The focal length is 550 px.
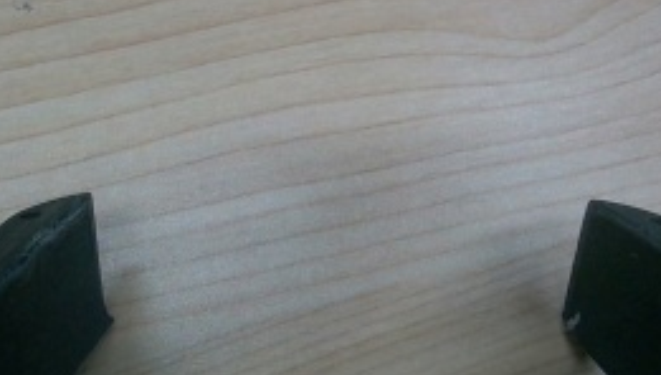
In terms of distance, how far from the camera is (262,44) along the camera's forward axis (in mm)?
127

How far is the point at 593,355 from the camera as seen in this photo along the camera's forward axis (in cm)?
9.4

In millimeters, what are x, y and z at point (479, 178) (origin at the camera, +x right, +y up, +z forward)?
(30, 2, 114)

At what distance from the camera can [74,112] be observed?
11.4 cm

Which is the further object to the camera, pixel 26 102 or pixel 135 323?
pixel 26 102

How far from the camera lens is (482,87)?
0.13 meters

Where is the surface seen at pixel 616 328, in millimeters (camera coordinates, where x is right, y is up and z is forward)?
(41, -20, 82)

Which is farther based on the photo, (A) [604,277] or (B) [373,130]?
(B) [373,130]

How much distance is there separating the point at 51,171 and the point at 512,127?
96 millimetres

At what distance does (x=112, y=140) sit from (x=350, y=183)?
5.0 cm

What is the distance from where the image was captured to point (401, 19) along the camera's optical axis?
13.4cm

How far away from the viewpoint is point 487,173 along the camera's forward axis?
0.378 feet

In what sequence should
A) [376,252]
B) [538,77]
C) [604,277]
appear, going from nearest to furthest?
1. [604,277]
2. [376,252]
3. [538,77]

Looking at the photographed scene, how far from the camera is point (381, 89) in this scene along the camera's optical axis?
123 mm

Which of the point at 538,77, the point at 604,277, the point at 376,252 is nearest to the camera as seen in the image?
the point at 604,277

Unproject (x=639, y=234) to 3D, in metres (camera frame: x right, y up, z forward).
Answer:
(0.041, -0.006, 0.077)

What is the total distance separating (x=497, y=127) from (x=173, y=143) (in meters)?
0.07

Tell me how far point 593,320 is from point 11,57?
5.03 inches

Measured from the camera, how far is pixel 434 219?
0.358ft

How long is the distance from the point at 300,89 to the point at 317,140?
0.01m

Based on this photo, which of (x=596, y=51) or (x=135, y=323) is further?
(x=596, y=51)

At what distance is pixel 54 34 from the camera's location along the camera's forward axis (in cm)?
12.4

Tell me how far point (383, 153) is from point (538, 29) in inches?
2.07
